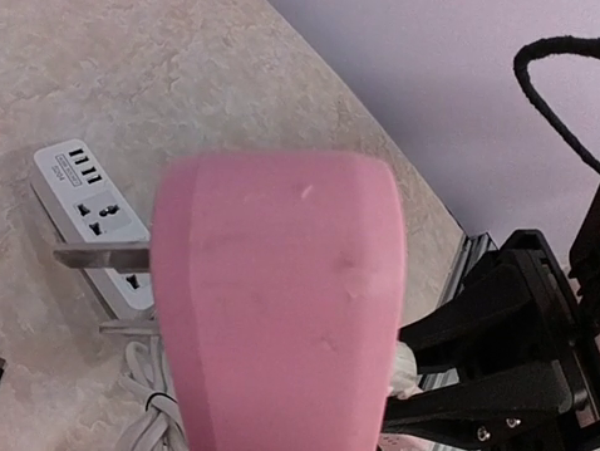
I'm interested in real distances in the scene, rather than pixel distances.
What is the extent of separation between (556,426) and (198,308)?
0.166 metres

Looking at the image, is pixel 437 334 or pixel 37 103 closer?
pixel 437 334

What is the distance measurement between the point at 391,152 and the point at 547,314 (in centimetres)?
57.3

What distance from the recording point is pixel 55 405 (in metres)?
0.263

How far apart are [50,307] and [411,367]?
0.270 metres

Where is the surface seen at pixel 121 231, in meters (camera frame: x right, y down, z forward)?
(-0.131, 0.004, 0.308)

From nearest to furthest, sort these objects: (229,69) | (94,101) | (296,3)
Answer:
(94,101)
(229,69)
(296,3)

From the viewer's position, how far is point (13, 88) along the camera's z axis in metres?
0.341

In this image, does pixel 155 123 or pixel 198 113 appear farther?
pixel 198 113

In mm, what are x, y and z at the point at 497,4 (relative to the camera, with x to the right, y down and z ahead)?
(313, -346, 591)

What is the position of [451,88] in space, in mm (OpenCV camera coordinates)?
(257, -231, 699)

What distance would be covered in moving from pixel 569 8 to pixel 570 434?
2.120ft

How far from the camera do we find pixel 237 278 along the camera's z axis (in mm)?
47

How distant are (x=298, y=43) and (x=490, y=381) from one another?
2.142ft

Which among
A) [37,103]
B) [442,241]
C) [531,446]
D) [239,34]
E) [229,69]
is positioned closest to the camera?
[531,446]

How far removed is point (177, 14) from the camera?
0.531m

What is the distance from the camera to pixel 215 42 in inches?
21.77

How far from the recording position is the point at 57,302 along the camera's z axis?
29.7 centimetres

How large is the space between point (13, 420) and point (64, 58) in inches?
13.61

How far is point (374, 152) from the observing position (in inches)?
26.43

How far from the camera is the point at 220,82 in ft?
1.716

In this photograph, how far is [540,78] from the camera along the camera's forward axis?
2.008 ft

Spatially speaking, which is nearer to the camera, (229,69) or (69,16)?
(69,16)
